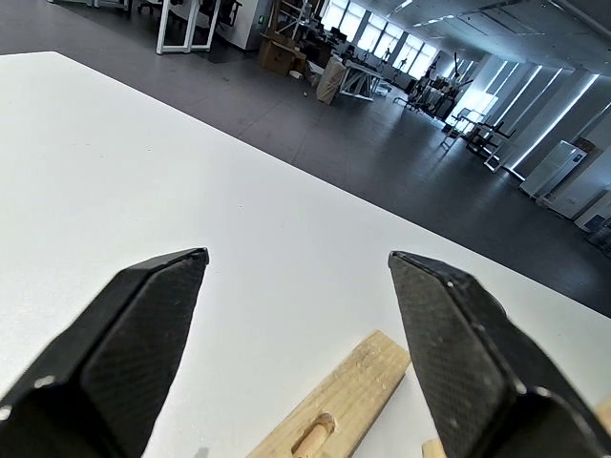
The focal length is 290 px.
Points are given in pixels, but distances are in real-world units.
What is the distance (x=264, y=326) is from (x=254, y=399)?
0.05 meters

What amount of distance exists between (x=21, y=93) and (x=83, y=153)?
111 mm

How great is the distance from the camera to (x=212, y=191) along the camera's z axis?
0.983 ft

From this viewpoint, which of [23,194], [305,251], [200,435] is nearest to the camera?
[200,435]

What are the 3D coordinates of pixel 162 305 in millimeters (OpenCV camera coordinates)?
(-35, 15, 70)

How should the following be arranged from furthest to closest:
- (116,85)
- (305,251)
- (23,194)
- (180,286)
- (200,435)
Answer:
(116,85) > (305,251) > (23,194) > (200,435) > (180,286)

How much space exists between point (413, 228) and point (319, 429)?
1.156ft

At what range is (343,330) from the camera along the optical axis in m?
0.23

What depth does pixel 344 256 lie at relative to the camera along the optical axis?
31.4 cm

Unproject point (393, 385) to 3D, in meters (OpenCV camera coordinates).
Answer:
(0.058, 0.093, 0.192)

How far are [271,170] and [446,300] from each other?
0.35 meters

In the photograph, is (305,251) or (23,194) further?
(305,251)

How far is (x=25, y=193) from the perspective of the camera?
205 millimetres

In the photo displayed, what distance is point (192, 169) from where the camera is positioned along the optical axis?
1.029 ft

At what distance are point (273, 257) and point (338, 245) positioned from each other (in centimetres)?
9.1

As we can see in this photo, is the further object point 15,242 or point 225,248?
point 225,248

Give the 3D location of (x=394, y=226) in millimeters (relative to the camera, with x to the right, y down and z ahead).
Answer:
(130, -26, 422)

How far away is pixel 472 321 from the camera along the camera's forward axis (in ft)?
0.19

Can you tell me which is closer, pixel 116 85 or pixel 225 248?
pixel 225 248

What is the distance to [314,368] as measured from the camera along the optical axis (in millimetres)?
199

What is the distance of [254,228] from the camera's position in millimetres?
284

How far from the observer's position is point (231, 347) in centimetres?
18.5

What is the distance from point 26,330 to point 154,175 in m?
0.17
